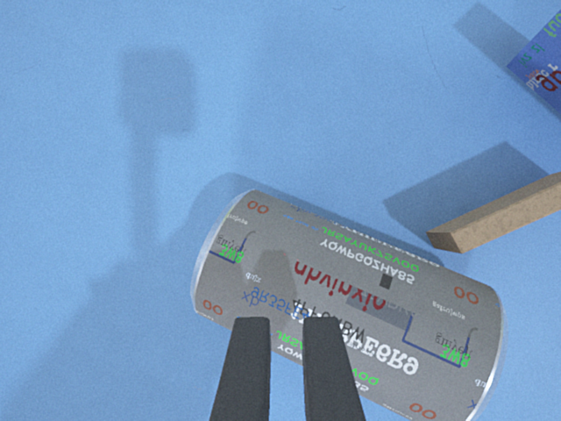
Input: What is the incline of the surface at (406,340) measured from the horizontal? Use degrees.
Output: 6
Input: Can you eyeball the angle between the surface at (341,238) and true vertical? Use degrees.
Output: 32
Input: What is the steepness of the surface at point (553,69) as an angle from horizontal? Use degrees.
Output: 90
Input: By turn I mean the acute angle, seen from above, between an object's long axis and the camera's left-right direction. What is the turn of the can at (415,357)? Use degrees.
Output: 23
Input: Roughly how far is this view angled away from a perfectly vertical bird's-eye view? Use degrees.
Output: 11
